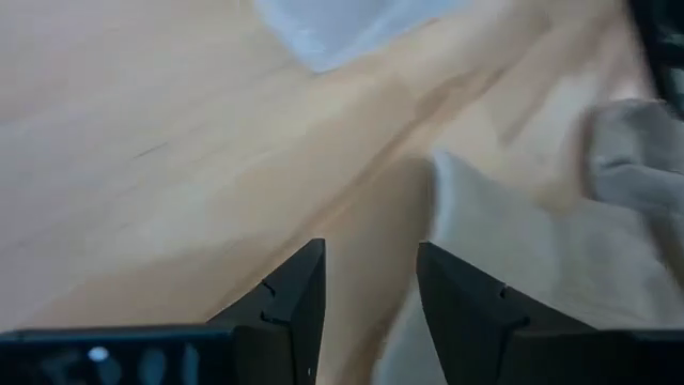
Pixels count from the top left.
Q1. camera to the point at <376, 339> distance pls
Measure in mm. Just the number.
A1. 146

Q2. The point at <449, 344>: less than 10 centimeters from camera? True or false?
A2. True

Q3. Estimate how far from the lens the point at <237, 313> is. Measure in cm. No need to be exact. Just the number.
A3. 6

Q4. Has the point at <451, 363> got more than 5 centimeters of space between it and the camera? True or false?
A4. True

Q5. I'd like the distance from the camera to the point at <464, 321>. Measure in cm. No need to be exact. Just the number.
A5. 8

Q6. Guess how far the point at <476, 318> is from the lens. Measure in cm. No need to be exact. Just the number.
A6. 7

